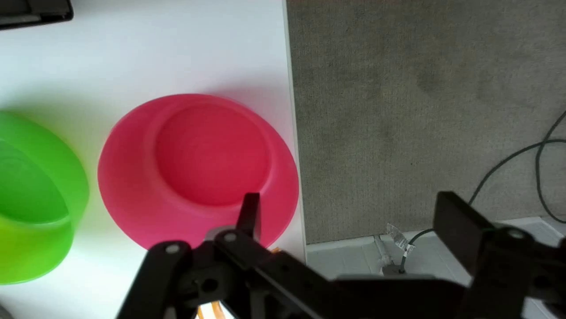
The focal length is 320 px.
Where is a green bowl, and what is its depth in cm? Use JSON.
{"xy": [38, 199], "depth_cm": 24.7}
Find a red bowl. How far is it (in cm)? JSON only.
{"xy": [199, 159], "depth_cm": 23.6}
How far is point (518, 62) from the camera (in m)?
0.95
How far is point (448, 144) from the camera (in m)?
1.05
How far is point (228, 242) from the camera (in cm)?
11.0
